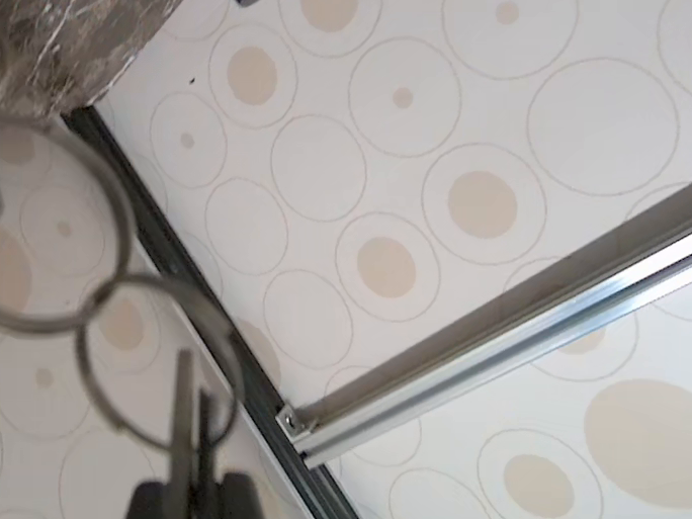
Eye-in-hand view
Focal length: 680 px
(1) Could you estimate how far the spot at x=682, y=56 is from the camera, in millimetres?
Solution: Around 553 mm.
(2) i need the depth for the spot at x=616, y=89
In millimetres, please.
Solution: Estimated at 576 mm.
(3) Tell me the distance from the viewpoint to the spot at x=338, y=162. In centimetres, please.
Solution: Close to 68.2 cm.
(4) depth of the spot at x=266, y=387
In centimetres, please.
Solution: I'd say 79.6 cm.
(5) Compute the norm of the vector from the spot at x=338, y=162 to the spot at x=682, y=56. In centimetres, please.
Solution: Straight line: 28.9 cm.
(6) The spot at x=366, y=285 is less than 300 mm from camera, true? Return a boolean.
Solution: False
